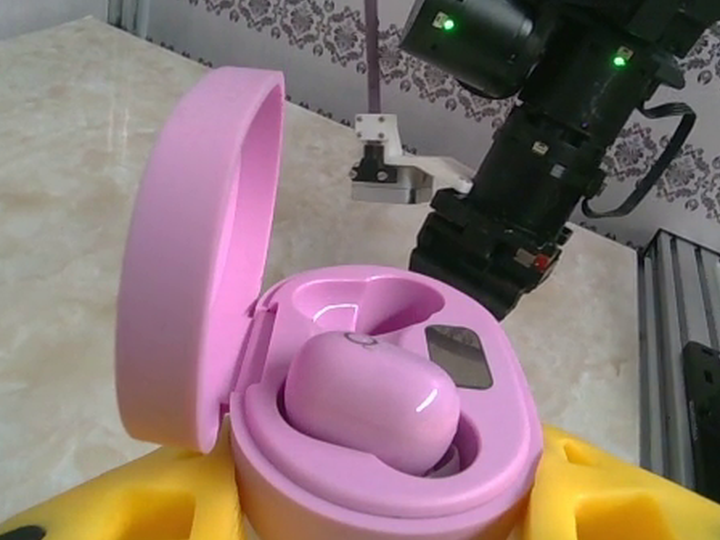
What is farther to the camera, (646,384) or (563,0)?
(646,384)

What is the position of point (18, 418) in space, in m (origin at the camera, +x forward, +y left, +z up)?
(0.340, 0.180, -0.078)

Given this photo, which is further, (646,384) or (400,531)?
(646,384)

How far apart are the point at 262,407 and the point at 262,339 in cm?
1.5

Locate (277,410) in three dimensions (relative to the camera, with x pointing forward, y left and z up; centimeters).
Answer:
(7.8, 1.0, -1.7)

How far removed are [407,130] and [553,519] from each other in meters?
0.74

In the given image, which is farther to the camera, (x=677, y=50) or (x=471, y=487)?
(x=677, y=50)

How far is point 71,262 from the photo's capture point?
438 millimetres

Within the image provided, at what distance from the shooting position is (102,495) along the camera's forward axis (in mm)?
71

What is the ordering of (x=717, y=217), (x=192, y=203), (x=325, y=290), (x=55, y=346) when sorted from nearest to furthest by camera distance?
(x=192, y=203) → (x=325, y=290) → (x=55, y=346) → (x=717, y=217)

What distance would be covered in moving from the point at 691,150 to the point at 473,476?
70.4 centimetres

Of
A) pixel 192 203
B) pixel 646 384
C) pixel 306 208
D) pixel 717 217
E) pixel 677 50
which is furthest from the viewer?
pixel 717 217

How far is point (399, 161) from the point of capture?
35.5cm

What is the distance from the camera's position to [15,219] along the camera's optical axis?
1.497ft

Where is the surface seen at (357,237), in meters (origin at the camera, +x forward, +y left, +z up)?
(0.554, 0.002, 0.029)

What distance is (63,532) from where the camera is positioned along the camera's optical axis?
0.07 metres

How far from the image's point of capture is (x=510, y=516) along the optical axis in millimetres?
73

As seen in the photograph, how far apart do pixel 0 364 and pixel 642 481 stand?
1.225 feet

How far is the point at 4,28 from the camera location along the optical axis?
0.68 meters

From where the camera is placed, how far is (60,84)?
2.046 feet

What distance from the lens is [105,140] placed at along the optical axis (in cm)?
56.7

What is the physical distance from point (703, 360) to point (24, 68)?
2.274 feet
